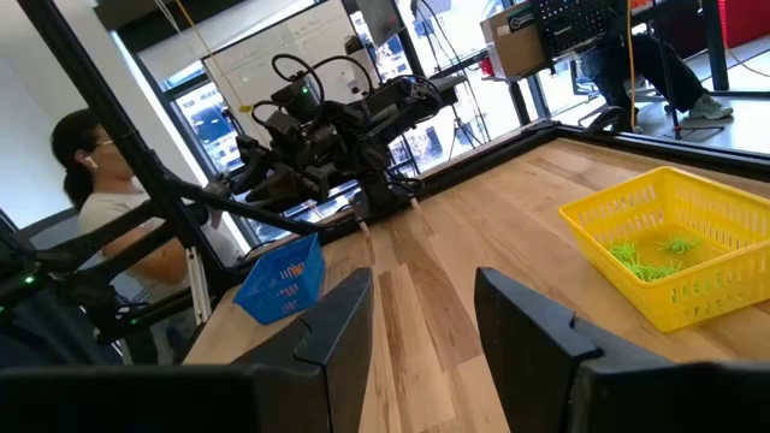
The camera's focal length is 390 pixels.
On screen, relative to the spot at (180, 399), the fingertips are higher.
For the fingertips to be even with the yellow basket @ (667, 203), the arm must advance 260 millimetres.
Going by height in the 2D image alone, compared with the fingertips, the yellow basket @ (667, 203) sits higher.
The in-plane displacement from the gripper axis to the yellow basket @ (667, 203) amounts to 253 millimetres to the right and 64 millimetres down.
